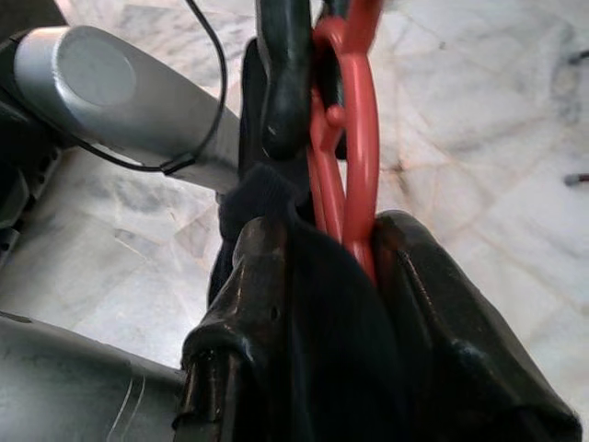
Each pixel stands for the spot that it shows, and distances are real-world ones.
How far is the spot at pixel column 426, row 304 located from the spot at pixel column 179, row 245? 91.6cm.
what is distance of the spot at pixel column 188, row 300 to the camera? 87.0cm.
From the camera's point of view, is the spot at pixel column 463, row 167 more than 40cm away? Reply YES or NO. YES.
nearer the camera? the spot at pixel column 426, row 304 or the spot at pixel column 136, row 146 The spot at pixel column 426, row 304.
